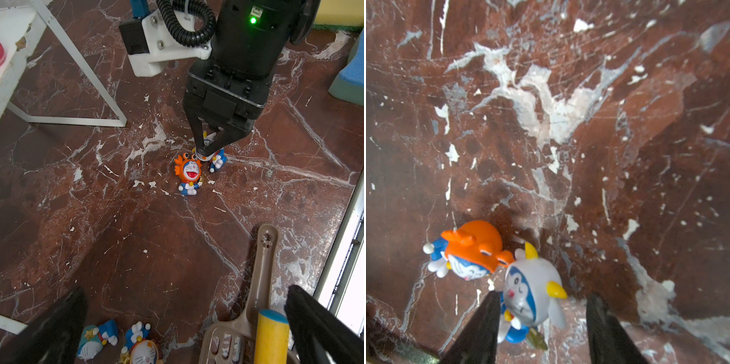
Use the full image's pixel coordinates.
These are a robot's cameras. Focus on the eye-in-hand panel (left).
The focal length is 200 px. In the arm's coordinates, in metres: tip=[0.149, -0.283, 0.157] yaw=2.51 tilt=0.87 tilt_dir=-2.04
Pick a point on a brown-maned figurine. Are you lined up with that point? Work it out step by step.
Brown-maned figurine: at (143, 350)
Where the gripper would land if lowered straight down: (209, 281)
Error right in the picture: about -0.067 m
Error up in the picture: about -0.058 m
Picture right, in the arm's axes = (cos(yaw), sin(yaw)) = (cos(2.51), sin(2.51)) = (-0.807, 0.590)
Picture up, in the arm's axes = (-sin(yaw), cos(yaw)) = (-0.590, -0.807)
Move = error right * picture right + error up * picture up = -0.067 * (-0.807, 0.590) + (-0.058) * (-0.590, -0.807) = (0.088, 0.007) m
Target = tip + move = (0.149, -0.283) + (0.088, 0.007) = (0.237, -0.276) m
Length of the move = sqrt(0.088^2 + 0.007^2) = 0.088 m
Lined up (within 0.02 m)? 0.088 >= 0.02, so no
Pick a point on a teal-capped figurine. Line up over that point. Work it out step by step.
Teal-capped figurine: at (92, 342)
Where the gripper would land if lowered straight down: (209, 281)
Error right in the picture: about -0.123 m
Error up in the picture: about -0.053 m
Picture right, in the arm's axes = (cos(yaw), sin(yaw)) = (cos(2.51), sin(2.51)) = (-0.807, 0.590)
Picture up, in the arm's axes = (-sin(yaw), cos(yaw)) = (-0.590, -0.807)
Move = error right * picture right + error up * picture up = -0.123 * (-0.807, 0.590) + (-0.053) * (-0.590, -0.807) = (0.131, -0.030) m
Target = tip + move = (0.149, -0.283) + (0.131, -0.030) = (0.280, -0.313) m
Length of the move = sqrt(0.131^2 + (-0.030)^2) = 0.134 m
Lined up before the move (within 0.02 m)? 0.134 >= 0.02, so no
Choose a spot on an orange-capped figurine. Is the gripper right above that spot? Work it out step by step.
Orange-capped figurine: at (189, 171)
Where the gripper would land if lowered straight down: (209, 281)
Error right in the picture: about -0.017 m
Error up in the picture: about 0.116 m
Picture right, in the arm's axes = (cos(yaw), sin(yaw)) = (cos(2.51), sin(2.51)) = (-0.807, 0.590)
Picture up, in the arm's axes = (-sin(yaw), cos(yaw)) = (-0.590, -0.807)
Move = error right * picture right + error up * picture up = -0.017 * (-0.807, 0.590) + 0.116 * (-0.590, -0.807) = (-0.055, -0.104) m
Target = tip + move = (0.149, -0.283) + (-0.055, -0.104) = (0.094, -0.387) m
Length of the move = sqrt((-0.055)^2 + (-0.104)^2) = 0.118 m
Lined up (within 0.02 m)? 0.118 >= 0.02, so no
